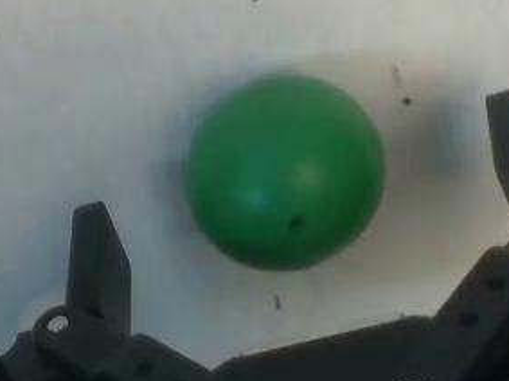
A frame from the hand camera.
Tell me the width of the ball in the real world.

4.3 cm

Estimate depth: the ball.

22.1 cm

